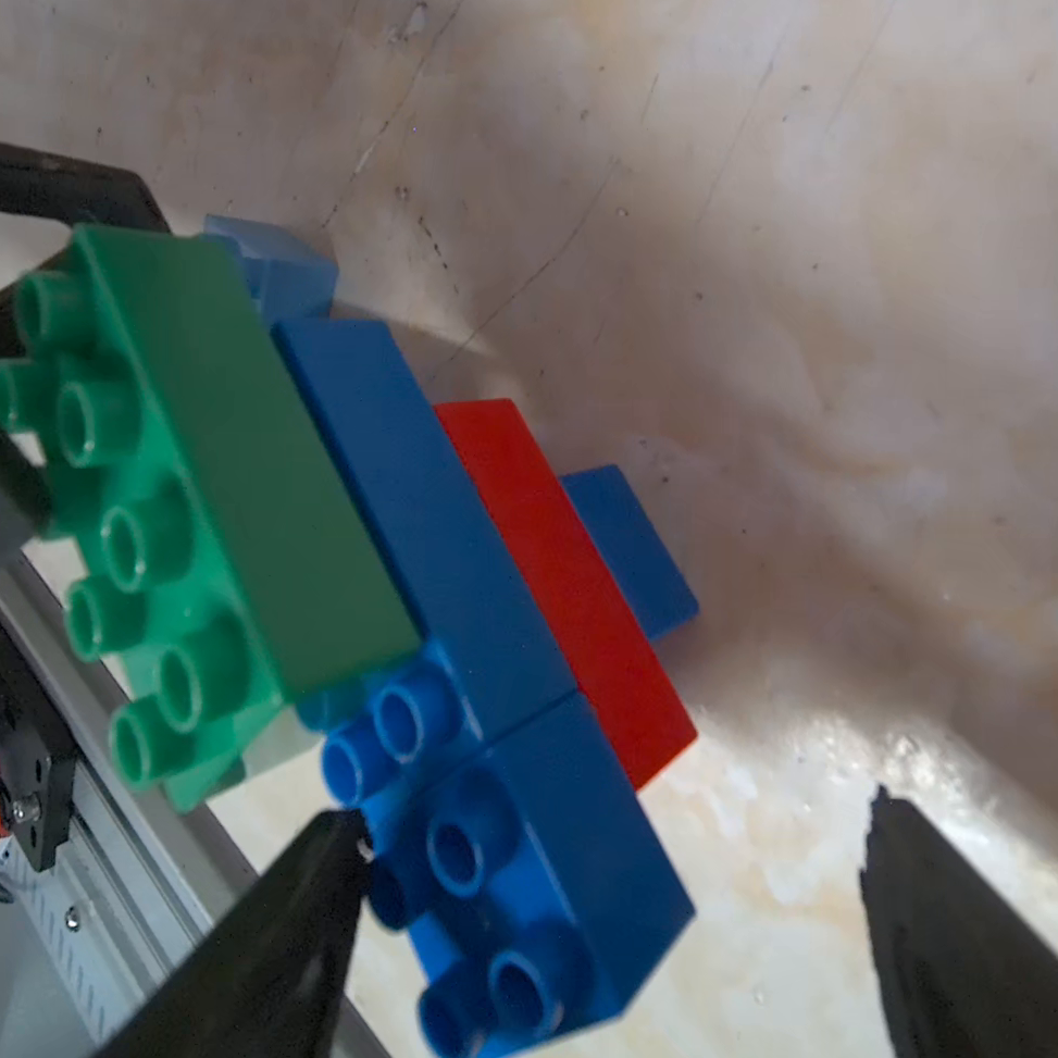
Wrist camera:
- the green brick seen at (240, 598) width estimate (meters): 0.034
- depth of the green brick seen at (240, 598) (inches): 3.3
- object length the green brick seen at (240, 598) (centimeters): 6.3
